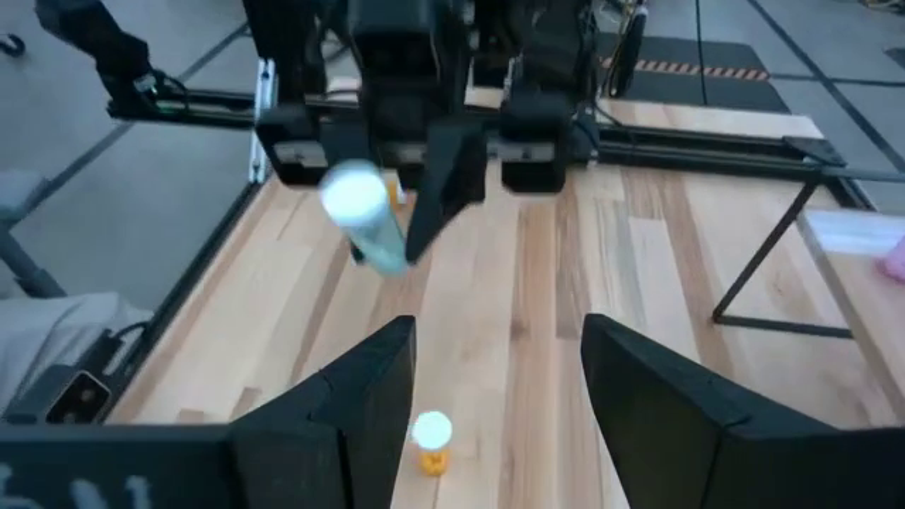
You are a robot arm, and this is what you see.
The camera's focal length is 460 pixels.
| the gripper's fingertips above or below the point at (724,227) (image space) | below |
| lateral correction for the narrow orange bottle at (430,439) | left: 1.2 inches |
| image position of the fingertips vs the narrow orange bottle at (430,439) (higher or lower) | higher |
